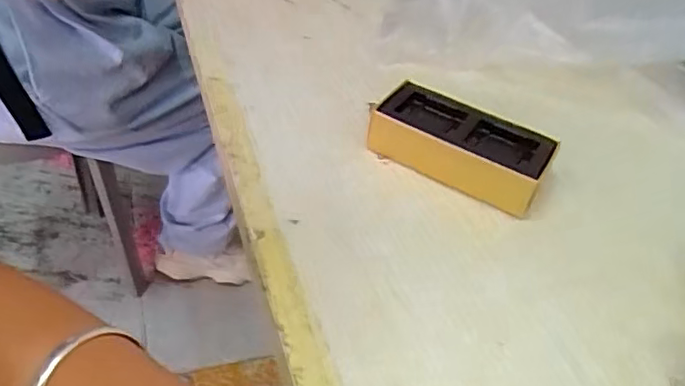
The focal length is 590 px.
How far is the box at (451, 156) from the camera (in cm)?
39.7
